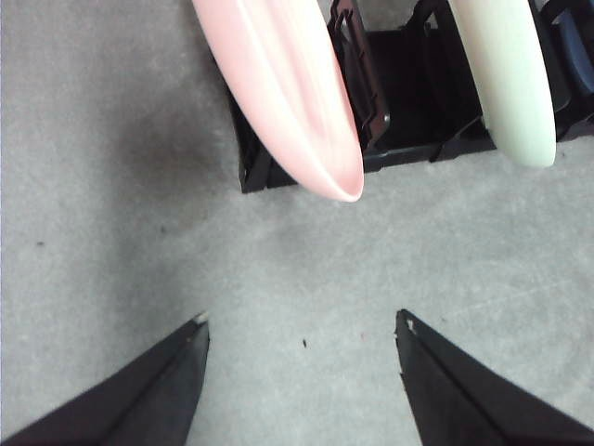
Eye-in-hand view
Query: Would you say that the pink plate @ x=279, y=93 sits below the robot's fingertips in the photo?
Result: no
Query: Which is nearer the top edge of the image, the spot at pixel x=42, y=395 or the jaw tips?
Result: the jaw tips
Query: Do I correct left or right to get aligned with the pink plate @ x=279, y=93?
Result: left
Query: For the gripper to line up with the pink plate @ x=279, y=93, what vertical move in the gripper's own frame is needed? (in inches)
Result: 2.4 up
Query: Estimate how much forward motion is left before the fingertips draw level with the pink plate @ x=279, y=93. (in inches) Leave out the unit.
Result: 2.6
